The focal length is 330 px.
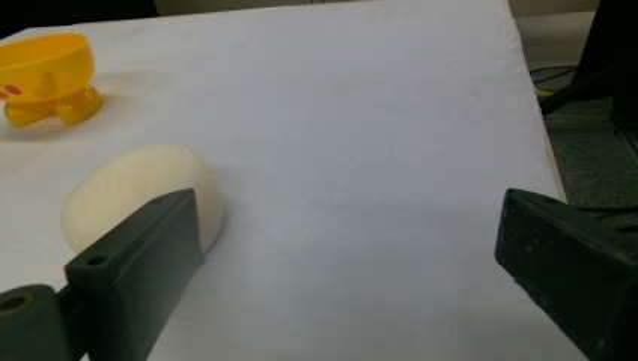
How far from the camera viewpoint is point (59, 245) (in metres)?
0.177

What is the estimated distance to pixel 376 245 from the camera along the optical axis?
0.481 ft

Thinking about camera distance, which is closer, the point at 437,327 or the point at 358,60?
the point at 437,327

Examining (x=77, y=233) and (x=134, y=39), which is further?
(x=134, y=39)

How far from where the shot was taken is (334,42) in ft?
1.034

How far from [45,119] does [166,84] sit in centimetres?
11.2

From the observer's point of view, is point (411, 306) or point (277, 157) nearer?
point (411, 306)

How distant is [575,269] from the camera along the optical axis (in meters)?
0.067

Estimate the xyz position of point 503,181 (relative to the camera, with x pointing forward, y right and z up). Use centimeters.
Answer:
(16.1, 9.2, -0.1)

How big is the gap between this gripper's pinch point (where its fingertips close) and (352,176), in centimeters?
6.9

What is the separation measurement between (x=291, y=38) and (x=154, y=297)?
0.324m

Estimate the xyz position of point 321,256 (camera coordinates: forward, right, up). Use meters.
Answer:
(0.147, 0.001, -0.034)

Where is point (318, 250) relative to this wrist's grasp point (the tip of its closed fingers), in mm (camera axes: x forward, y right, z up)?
(37, -9, -26)

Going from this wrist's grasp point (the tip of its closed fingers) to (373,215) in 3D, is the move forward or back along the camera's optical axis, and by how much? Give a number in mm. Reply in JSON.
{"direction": "forward", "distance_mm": 46}

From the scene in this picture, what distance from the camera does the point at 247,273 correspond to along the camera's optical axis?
0.147 metres

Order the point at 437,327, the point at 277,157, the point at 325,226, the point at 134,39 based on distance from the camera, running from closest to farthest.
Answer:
the point at 437,327 → the point at 325,226 → the point at 277,157 → the point at 134,39

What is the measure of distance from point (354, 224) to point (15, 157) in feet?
0.913

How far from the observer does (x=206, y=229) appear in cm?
15.3

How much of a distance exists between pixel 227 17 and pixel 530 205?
450mm

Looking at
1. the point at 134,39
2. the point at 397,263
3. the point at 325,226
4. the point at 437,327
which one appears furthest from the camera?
the point at 134,39

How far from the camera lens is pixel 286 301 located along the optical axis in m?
0.134

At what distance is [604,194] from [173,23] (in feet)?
3.991

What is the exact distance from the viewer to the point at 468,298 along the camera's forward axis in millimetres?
124

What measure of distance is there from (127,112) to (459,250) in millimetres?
281

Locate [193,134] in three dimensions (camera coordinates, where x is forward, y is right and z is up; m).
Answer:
(0.237, -0.091, 0.033)

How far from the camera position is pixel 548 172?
0.160m

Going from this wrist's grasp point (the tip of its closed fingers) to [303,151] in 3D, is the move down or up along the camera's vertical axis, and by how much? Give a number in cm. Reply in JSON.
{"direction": "up", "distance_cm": 2.5}
